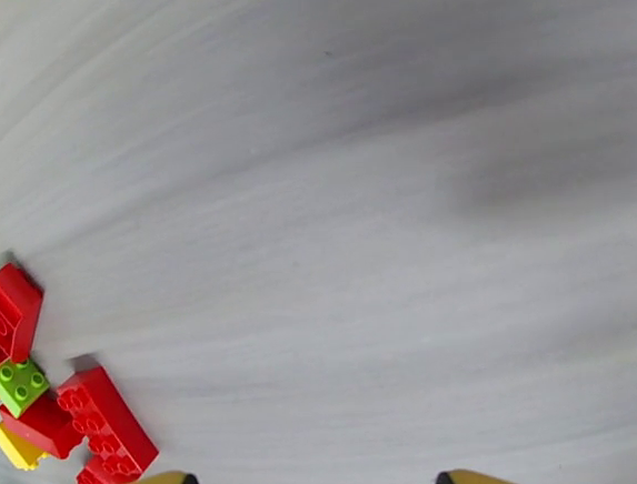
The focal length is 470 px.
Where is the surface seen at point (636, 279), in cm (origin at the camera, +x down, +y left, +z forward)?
(1.1, -11.0, 13.3)

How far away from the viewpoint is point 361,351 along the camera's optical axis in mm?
176

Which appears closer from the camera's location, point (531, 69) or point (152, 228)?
point (531, 69)

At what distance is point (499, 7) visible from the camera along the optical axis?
0.397 ft

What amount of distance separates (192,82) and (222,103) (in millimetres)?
15

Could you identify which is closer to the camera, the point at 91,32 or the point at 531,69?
the point at 531,69

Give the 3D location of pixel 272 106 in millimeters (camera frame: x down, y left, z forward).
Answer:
(-46, 15, 154)

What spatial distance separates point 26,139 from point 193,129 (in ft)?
0.35

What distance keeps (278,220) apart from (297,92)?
0.05 meters

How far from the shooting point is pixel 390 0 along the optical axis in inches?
5.14

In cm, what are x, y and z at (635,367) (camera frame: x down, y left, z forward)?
(4.7, -12.1, 14.2)

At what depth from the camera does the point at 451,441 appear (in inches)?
7.00

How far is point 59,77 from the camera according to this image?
177mm

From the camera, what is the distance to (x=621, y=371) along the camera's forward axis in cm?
14.5

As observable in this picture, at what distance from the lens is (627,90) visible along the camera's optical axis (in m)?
0.12

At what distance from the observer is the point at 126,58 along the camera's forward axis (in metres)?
0.17

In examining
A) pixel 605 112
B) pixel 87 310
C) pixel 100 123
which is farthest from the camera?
pixel 87 310

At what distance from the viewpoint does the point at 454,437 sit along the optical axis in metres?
0.18

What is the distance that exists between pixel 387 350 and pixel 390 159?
0.234 feet

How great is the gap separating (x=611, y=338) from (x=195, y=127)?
0.17 metres

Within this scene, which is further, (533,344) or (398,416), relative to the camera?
(398,416)

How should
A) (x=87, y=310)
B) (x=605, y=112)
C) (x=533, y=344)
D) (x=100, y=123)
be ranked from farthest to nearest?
(x=87, y=310), (x=100, y=123), (x=533, y=344), (x=605, y=112)

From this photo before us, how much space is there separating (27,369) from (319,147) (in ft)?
0.79
